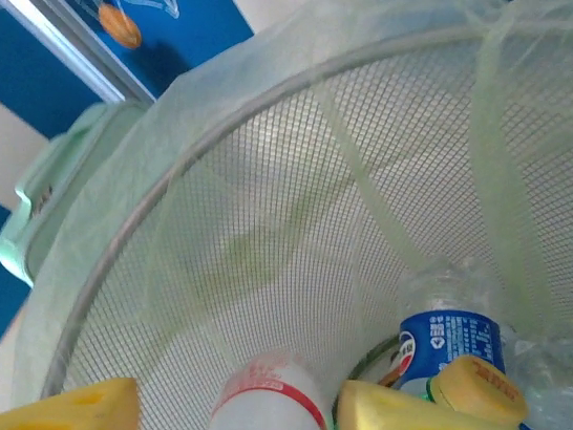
The bottle located at (448, 303) lies to the gripper's right.
Along where the gripper points, the separation between its tips and the bottle located at (448, 303) is 13.9 cm.
